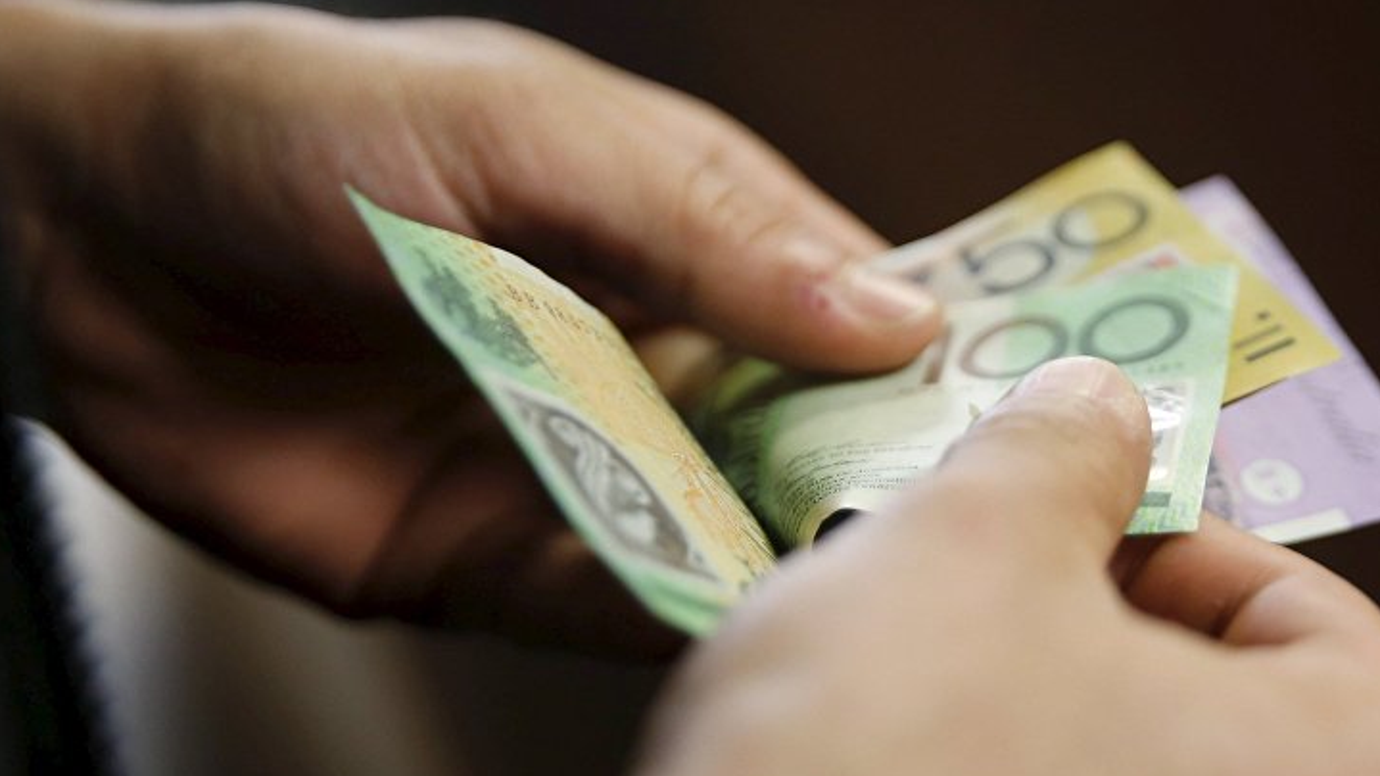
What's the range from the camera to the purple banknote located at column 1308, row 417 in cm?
That's 29 centimeters.
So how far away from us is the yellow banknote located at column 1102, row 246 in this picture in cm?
Approximately 33 centimeters.
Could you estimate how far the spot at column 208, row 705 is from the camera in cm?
I'd estimate 40 centimeters.
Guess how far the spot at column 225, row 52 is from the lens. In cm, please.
Maybe 30 centimeters.
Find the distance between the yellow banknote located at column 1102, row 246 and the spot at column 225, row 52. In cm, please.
About 16 centimeters, straight-line.
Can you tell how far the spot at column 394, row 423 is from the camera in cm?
It's about 33 centimeters away.
